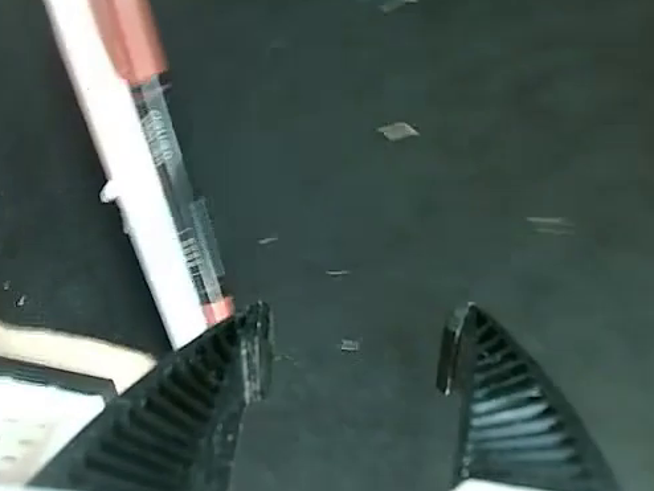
The distance from the camera to point (626,208) is 8.4 inches.
Point (438,176) has a depth from the camera of 8.1 inches.
The camera is separated from point (72,453) by 3.5 inches.
The distance from point (291,208) to point (264,19) is 2.4 inches.
The photo places point (264,19) at a depth of 7.2 inches.
